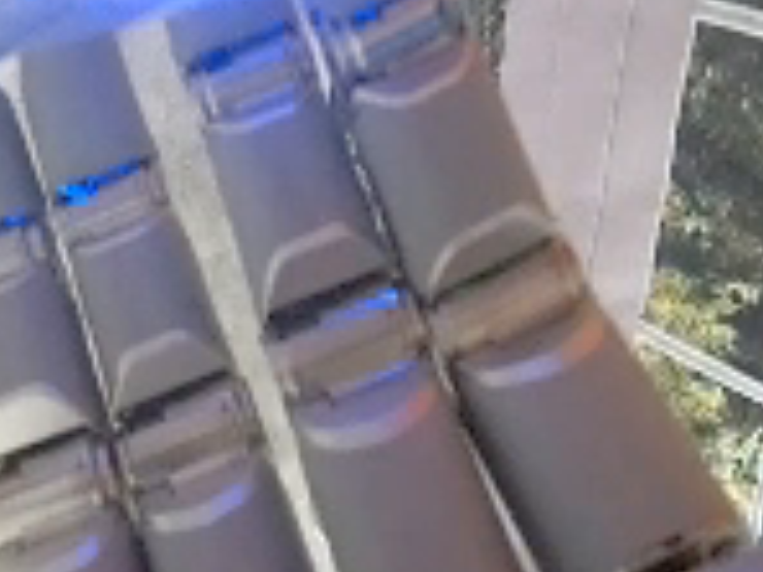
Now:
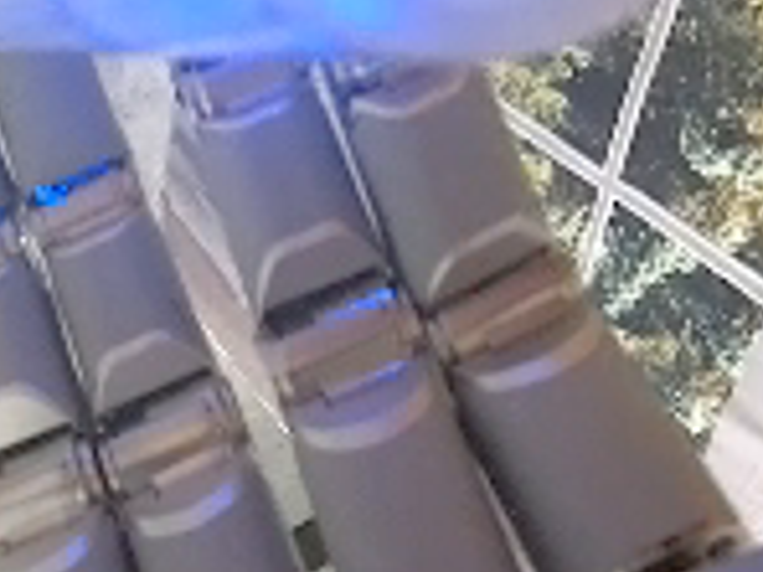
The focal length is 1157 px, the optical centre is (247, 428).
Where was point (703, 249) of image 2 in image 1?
out of view
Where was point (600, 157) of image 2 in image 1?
out of view
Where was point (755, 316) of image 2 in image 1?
out of view
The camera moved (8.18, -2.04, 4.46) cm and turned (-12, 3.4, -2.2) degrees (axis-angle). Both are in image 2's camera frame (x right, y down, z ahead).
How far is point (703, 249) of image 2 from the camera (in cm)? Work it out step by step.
Match in image 1: out of view, so can't triangulate
Estimated depth: about 61.8 cm
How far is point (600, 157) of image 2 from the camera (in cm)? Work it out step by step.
Match in image 1: out of view, so can't triangulate
Estimated depth: about 65.8 cm
